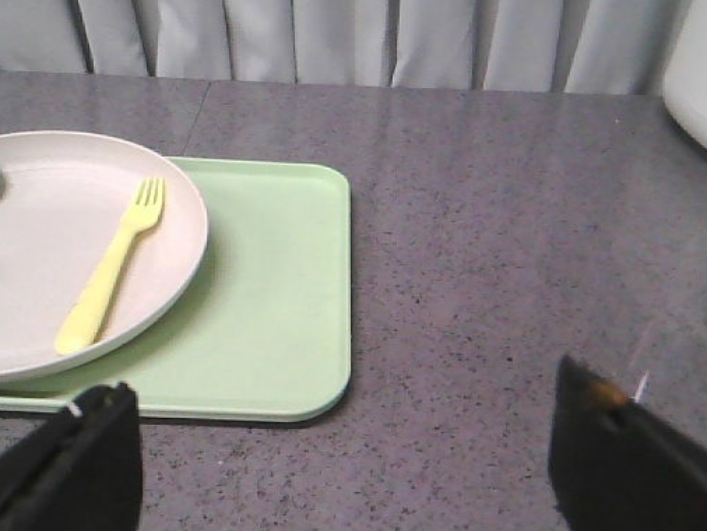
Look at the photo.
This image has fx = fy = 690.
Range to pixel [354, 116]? ~67.2 cm
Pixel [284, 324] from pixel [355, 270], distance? ~7.6 cm
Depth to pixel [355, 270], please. ~47.4 cm
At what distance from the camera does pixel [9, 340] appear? ~39.7 cm
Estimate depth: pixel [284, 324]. ~42.1 cm
